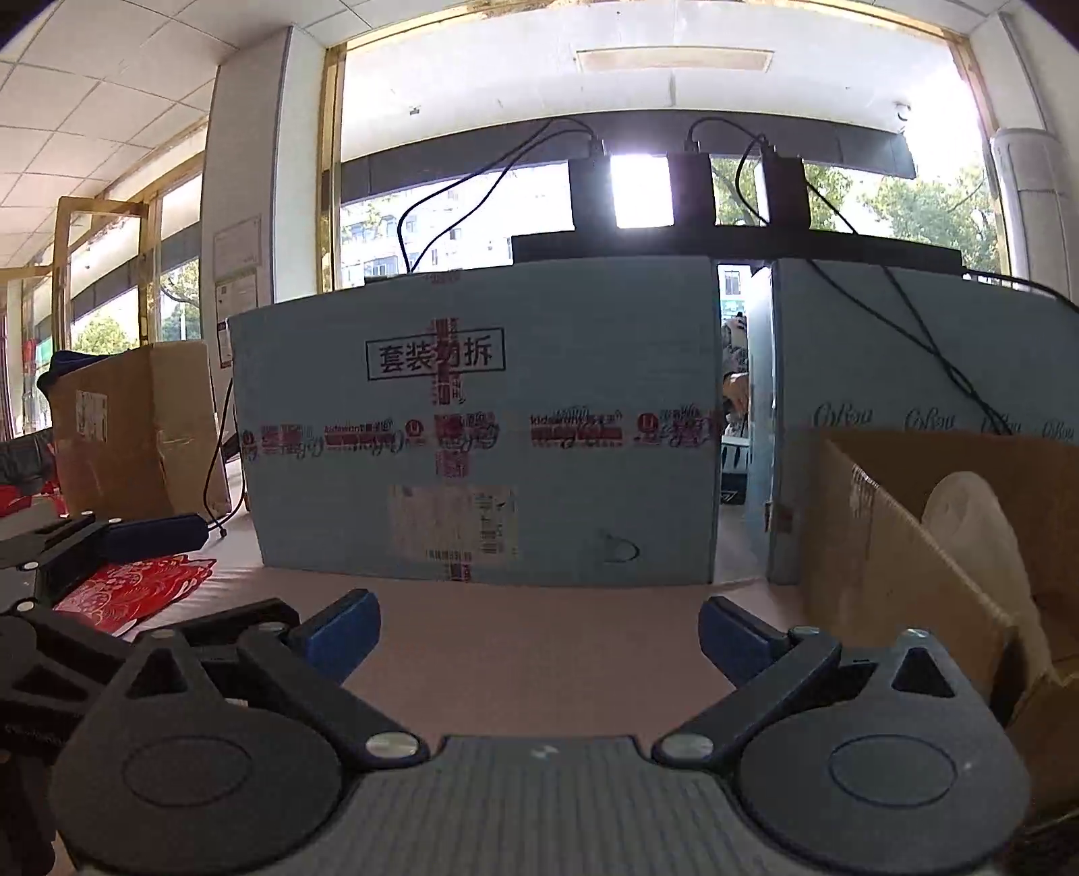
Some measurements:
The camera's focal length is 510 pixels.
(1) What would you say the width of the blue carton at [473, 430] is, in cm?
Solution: 27.5
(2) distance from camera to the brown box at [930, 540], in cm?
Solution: 14.3
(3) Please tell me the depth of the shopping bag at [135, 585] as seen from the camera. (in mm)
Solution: 429
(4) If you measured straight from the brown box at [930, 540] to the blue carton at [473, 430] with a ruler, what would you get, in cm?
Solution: 35.2
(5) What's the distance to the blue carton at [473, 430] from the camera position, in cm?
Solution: 42.6
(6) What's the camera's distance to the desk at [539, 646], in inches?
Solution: 14.0
